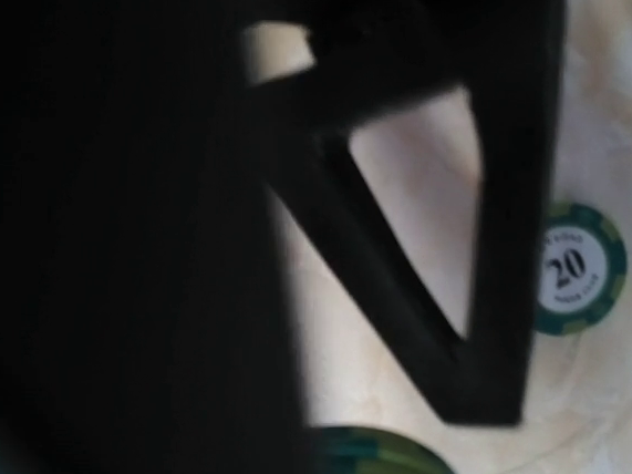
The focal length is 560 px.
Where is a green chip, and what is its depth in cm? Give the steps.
Pixel: (584, 260)
Edge pixels: (577, 332), (590, 208)
Size in pixels = sqrt((590 - 577)**2 + (332 - 208)**2) = 125 px
Real size ~ 3.8 cm
Distance from the camera = focal length * real size / size in pixels = 560 * 3.8 / 125 = 17.0 cm
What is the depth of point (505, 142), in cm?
9.0
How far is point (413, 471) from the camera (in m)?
0.07
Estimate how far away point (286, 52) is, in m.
0.16
